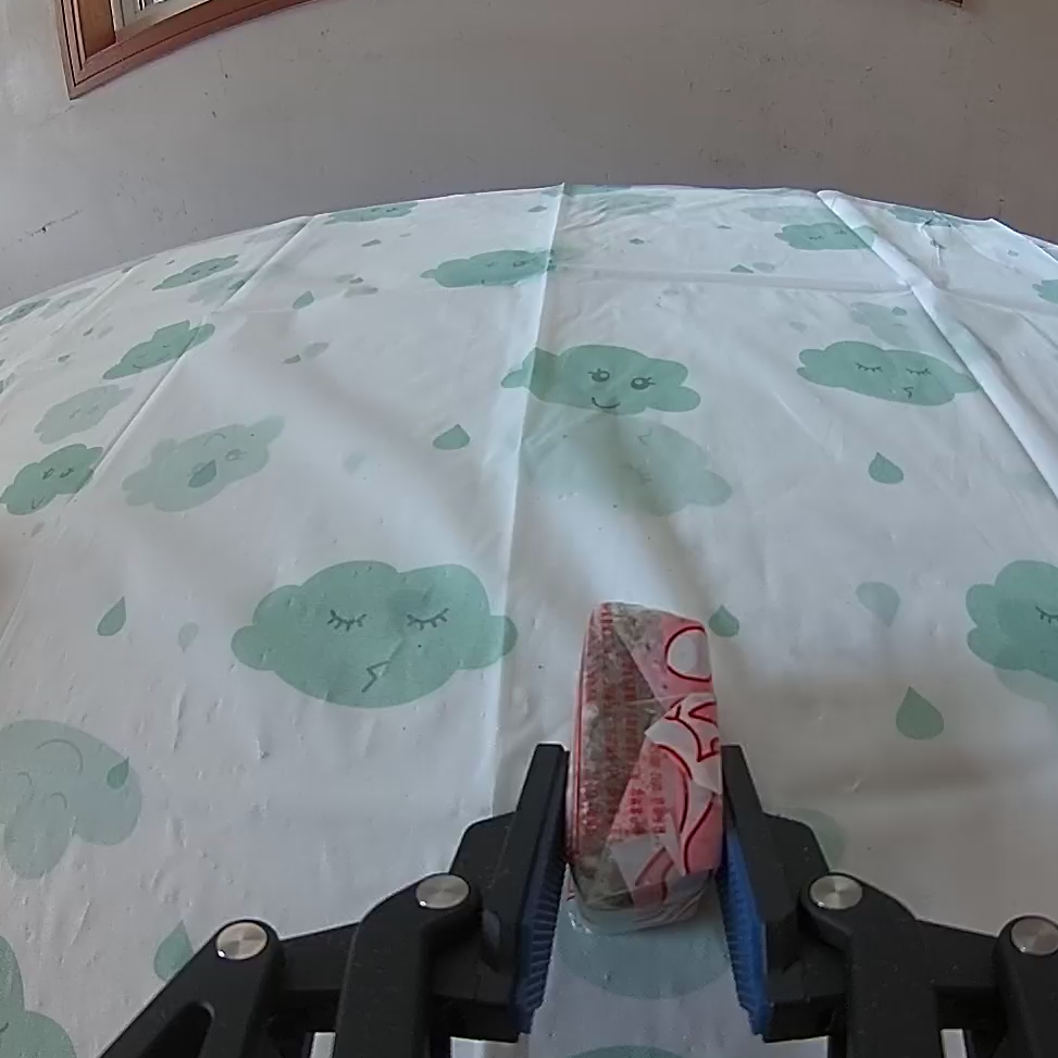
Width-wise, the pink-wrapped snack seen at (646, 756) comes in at 23 millimetres.
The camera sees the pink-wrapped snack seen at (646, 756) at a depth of 100 millimetres.
